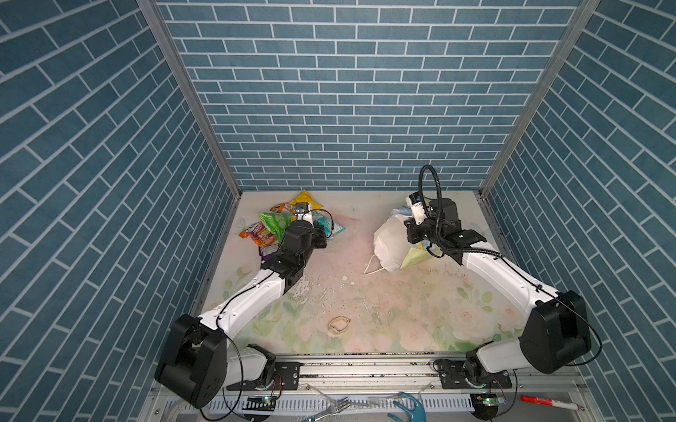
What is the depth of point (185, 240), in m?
0.887
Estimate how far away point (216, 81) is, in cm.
89.5
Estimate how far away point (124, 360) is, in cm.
64.5
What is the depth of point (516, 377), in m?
0.704
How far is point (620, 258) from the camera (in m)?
0.637
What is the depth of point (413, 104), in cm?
95.7
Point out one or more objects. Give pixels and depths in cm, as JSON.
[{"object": "beige rubber band", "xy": [330, 328], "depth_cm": 82.6}, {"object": "aluminium base rail", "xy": [323, 372], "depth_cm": 76.8}]
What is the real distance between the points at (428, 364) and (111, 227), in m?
0.925
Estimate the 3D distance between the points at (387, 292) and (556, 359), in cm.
53.9
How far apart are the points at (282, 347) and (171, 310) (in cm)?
36.9
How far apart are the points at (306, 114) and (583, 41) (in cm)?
89.8
